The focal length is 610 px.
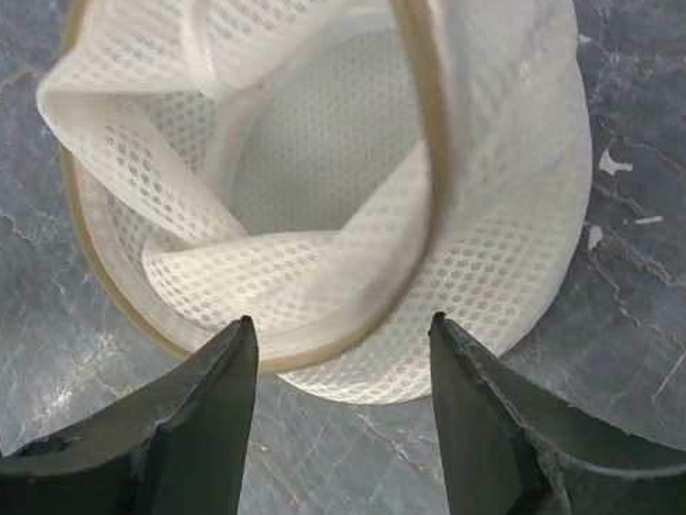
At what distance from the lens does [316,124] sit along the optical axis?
0.852ft

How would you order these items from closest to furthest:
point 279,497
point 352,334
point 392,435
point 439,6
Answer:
point 439,6 → point 352,334 → point 392,435 → point 279,497

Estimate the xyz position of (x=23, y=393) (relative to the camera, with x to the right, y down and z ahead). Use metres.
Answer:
(-0.186, 0.079, 0.351)

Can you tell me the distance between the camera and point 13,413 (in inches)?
13.95

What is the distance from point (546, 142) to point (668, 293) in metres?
0.07

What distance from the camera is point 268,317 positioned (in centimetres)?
19.0

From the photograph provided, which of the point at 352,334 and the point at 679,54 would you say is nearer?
the point at 352,334

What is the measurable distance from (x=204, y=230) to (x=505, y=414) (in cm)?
15.2

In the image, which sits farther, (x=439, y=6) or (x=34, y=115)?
(x=34, y=115)

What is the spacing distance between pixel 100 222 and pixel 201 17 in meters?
0.09

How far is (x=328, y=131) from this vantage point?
0.26 meters

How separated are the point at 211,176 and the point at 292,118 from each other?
0.151 ft

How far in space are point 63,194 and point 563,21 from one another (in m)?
0.29

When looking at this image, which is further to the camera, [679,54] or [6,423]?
[6,423]

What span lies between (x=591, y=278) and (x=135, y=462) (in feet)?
0.57

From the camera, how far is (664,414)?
0.19m

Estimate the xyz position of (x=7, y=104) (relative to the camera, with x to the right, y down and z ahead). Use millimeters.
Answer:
(-214, -98, 388)

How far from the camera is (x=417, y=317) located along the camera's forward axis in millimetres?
194

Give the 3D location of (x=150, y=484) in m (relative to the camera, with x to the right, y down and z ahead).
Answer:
(-0.022, 0.026, 0.069)

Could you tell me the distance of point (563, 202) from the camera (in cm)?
17.3

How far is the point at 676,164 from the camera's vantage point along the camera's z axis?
7.65 inches

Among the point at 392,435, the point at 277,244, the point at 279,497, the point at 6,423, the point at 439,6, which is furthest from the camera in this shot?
the point at 6,423

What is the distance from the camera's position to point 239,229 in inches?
8.64
